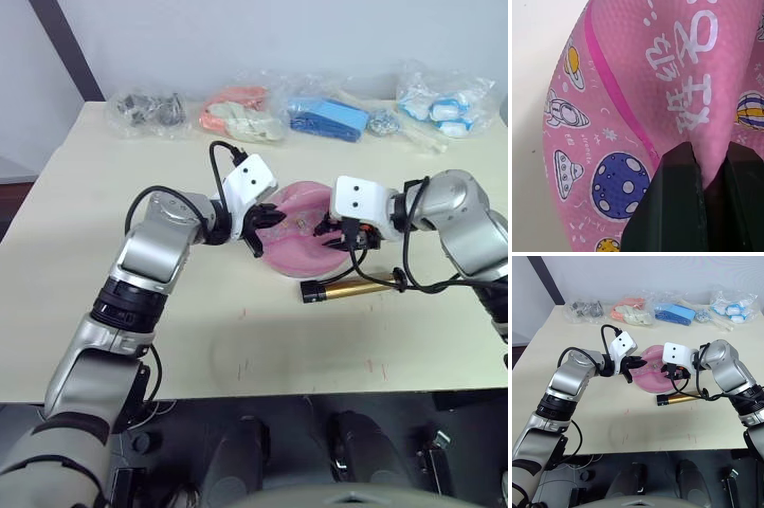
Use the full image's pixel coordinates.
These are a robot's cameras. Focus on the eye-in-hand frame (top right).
Which is further off, the surface at (646, 145) or the surface at (661, 169)?
Answer:
the surface at (646, 145)
Which one's further back, the surface at (591, 131) or the surface at (669, 146)?
Answer:
the surface at (591, 131)
How far back from the lens is the surface at (727, 56)? No need to be exact. Don't use digits.
Answer:
eight centimetres
Find the distance between the surface at (732, 151) and the camera. No need to be exact. Don't use digits.
Answer:
eight centimetres
what is distance of the surface at (723, 53) to the camera
No need to be exact. Don't use digits.
Answer:
eight centimetres
